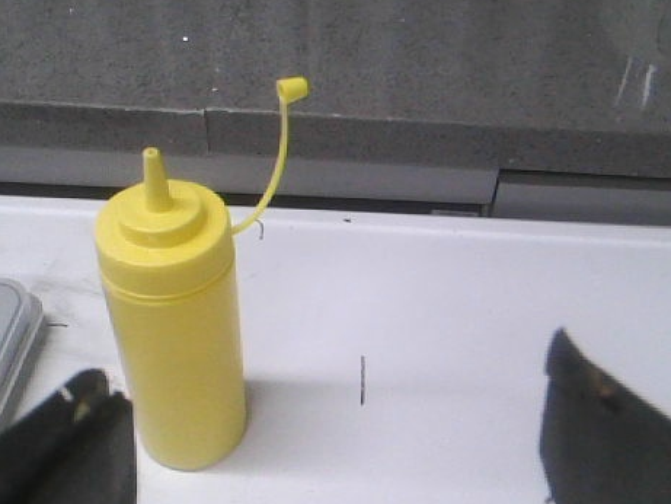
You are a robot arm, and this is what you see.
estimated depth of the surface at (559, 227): 574 mm.
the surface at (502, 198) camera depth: 571 mm.
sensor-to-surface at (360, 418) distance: 440 mm.
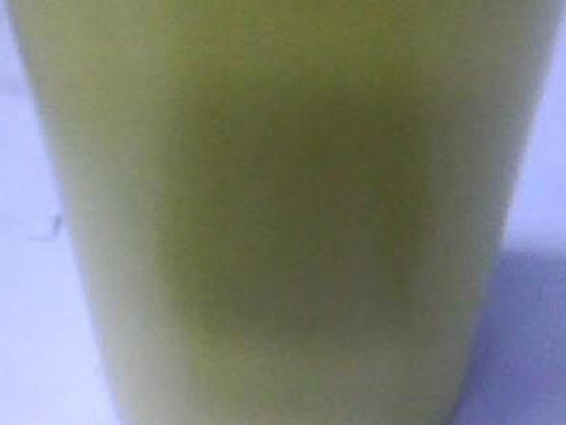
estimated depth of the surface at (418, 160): 101 mm.
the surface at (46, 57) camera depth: 101 mm.
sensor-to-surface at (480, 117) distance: 103 mm.
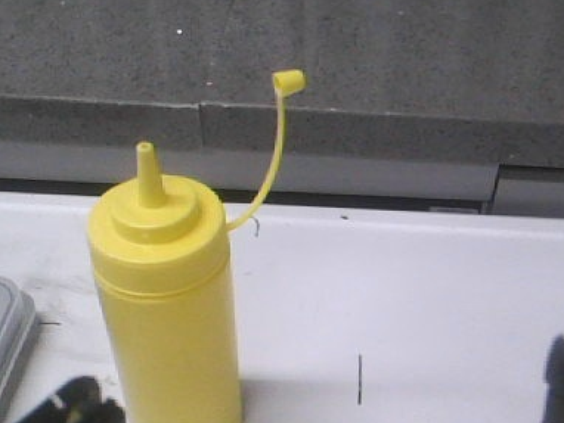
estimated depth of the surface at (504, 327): 483 mm.
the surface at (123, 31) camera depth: 605 mm.
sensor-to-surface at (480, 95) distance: 530 mm.
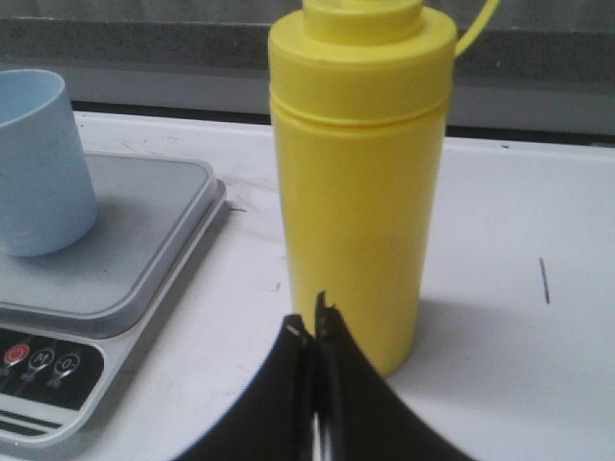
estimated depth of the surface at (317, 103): 147 mm.
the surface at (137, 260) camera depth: 261 mm.
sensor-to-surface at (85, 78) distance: 474 mm.
